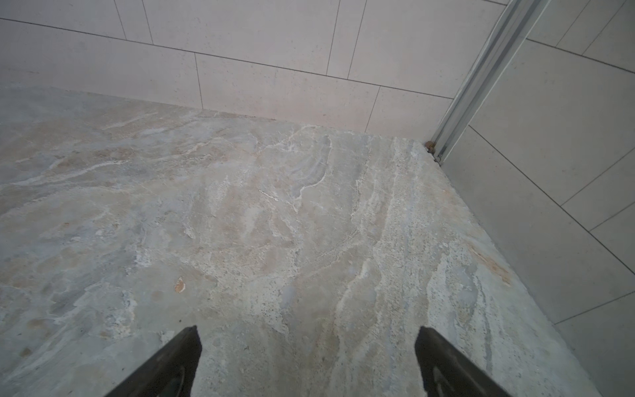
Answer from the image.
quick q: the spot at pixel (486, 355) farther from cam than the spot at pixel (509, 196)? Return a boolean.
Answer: false
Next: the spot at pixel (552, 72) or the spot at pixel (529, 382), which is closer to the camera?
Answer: the spot at pixel (529, 382)
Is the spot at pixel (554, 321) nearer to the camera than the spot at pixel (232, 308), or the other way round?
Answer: the spot at pixel (232, 308)
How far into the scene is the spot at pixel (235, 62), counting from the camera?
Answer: 362 mm
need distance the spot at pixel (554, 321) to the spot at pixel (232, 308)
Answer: 372 mm
